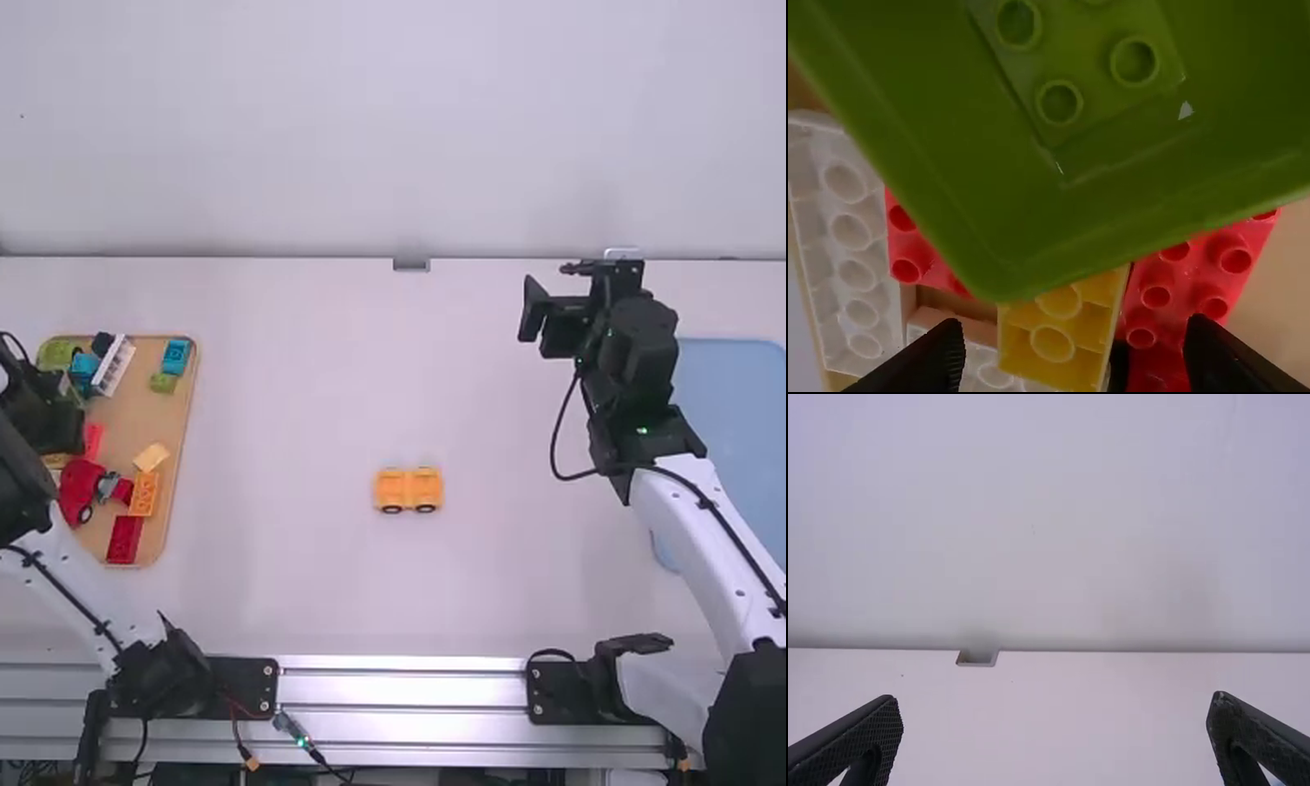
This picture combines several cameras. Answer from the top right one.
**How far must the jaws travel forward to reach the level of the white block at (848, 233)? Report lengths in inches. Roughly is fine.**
1 inch or so.

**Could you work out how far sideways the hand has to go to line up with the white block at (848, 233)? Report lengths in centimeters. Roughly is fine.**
Something like 7 centimeters to the left.

